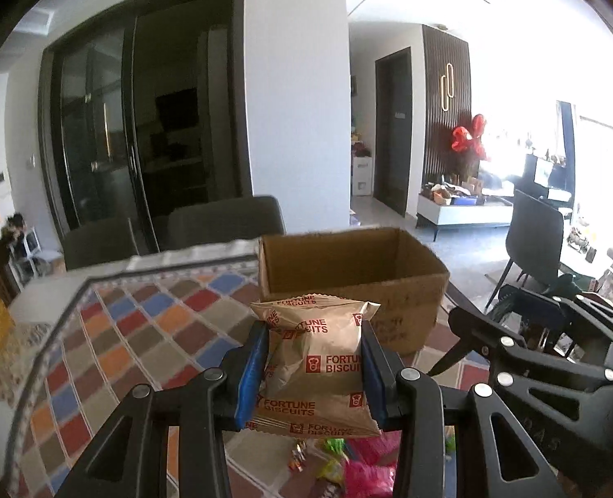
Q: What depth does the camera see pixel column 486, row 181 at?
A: That's 2.433 m.
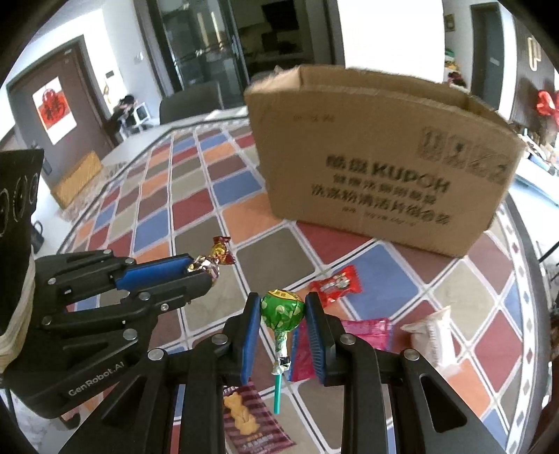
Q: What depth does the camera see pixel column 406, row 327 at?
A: That's 0.139 m.
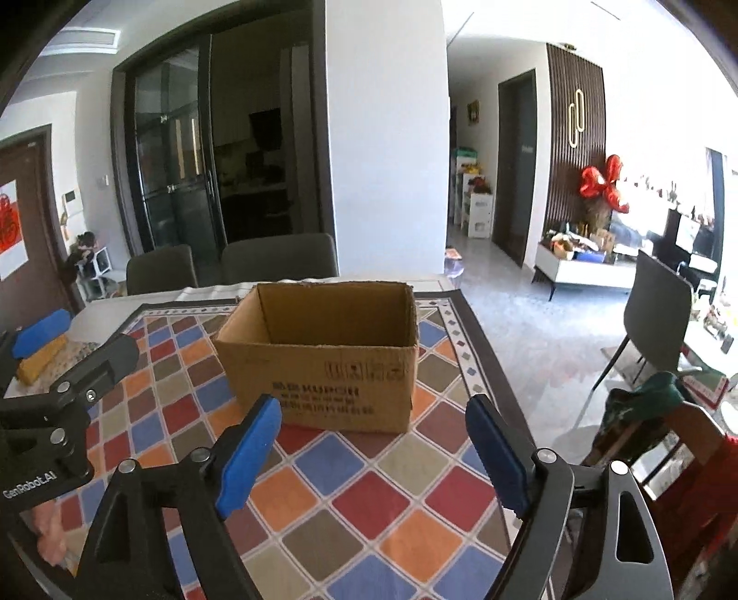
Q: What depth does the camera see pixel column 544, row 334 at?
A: That's 1.705 m.
